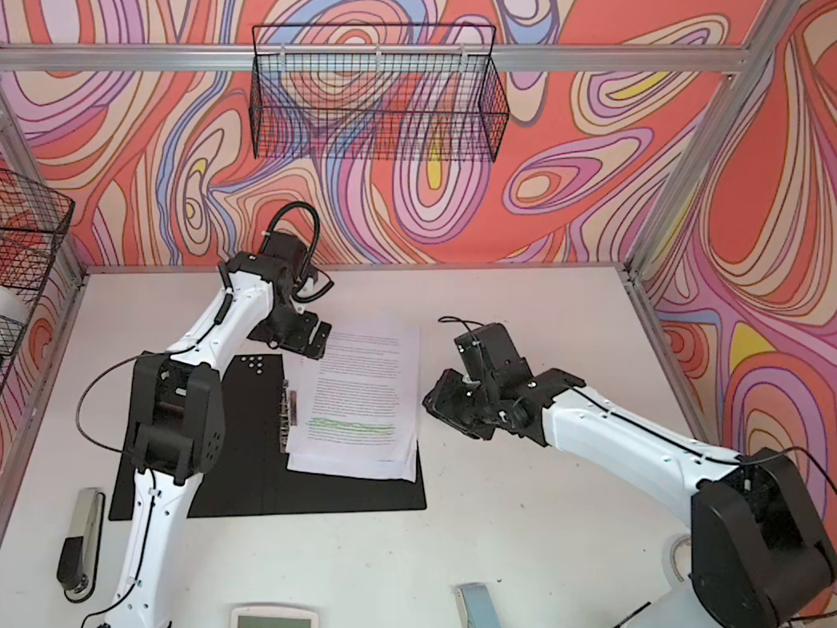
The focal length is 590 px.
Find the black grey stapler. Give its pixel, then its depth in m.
(77, 563), 0.798 m
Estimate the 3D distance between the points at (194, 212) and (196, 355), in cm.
60.5
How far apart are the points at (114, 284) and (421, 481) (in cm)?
77.9
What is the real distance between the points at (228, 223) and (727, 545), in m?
0.980
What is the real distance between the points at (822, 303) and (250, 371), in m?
0.870
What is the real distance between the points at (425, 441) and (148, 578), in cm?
49.7
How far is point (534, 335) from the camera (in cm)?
112.6
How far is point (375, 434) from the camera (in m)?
0.977
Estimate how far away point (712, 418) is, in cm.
103.9
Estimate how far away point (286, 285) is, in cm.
81.6
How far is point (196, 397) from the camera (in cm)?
61.3
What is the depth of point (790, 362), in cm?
85.1
